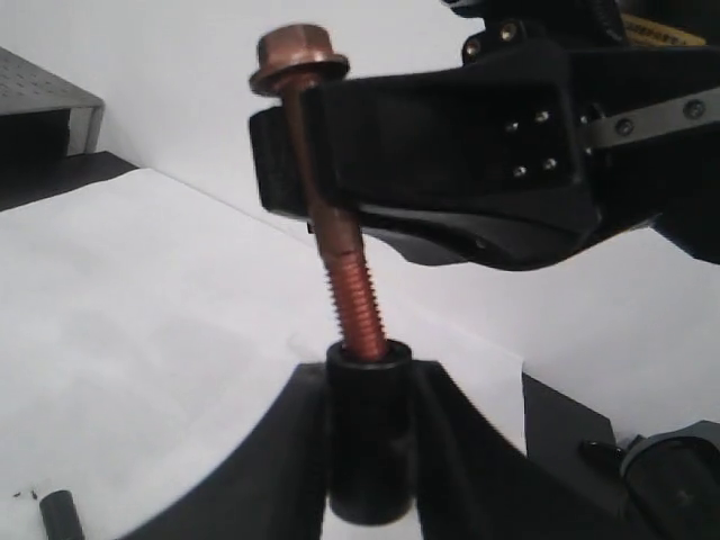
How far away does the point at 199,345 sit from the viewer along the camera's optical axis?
0.513m

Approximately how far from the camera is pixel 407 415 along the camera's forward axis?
4.24 inches

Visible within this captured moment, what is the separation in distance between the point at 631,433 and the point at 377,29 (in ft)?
1.899

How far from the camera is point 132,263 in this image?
573 millimetres

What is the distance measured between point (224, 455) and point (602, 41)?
1.258 feet

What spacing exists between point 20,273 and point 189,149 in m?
0.258

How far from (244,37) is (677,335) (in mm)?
595

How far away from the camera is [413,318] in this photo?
69.6cm

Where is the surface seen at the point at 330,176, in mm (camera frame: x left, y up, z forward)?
(6, 13, 105)

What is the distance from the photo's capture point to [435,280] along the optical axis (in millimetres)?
696

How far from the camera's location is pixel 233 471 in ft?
0.249

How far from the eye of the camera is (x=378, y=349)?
0.108 m

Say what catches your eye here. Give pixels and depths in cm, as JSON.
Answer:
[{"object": "upright black sleeve", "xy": [367, 411], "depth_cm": 10.4}, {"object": "copper bolt", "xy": [335, 263], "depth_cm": 11.0}]

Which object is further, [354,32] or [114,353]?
[354,32]

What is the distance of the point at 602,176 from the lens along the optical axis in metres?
0.137

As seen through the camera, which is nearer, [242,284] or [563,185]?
[563,185]

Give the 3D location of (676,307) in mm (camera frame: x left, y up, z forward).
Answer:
(-357, -70, 634)

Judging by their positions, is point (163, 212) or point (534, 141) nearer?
point (534, 141)
